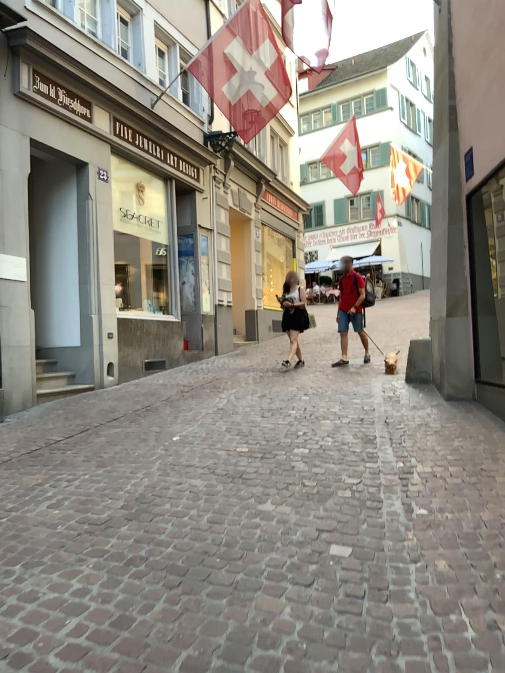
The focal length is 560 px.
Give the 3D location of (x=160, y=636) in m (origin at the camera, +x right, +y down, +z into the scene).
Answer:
(-0.32, 1.09, 2.00)

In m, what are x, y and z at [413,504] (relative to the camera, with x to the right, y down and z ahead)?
(0.89, 0.97, 3.11)

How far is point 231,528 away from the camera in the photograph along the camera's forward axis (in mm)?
2877

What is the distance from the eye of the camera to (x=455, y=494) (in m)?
3.22

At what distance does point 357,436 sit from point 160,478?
165 centimetres

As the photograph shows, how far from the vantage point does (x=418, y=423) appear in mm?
4707

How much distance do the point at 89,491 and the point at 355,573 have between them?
68.6 inches

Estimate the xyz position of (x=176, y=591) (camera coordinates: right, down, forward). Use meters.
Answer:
(-0.31, 1.07, 2.29)

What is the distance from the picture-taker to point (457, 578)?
2.36 metres

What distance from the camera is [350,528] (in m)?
2.87

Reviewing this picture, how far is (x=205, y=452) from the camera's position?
413 centimetres

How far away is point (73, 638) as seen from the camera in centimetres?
198

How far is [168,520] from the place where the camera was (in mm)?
2977

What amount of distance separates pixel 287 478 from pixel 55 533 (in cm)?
142

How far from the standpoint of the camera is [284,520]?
2.97 metres
